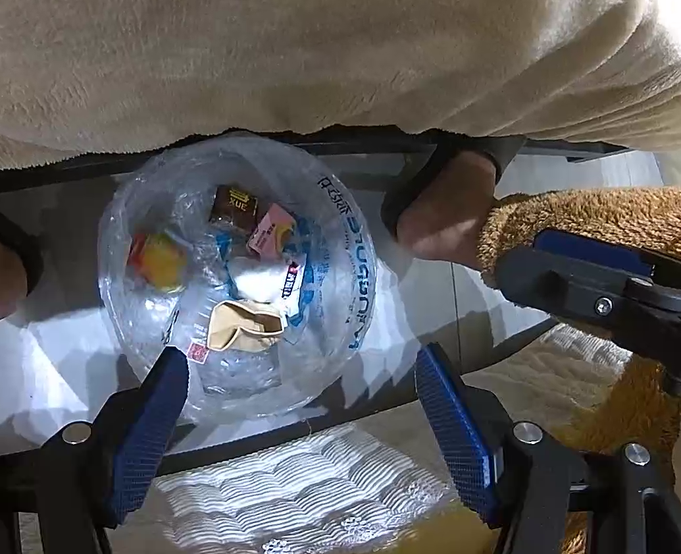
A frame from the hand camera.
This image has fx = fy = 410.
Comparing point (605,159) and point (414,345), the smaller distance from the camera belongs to point (414,345).
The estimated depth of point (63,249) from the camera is 38.4 cm.
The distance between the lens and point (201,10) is 6.8 cm.
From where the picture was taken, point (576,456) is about 7.3 cm away.
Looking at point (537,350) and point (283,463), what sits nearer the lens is point (283,463).
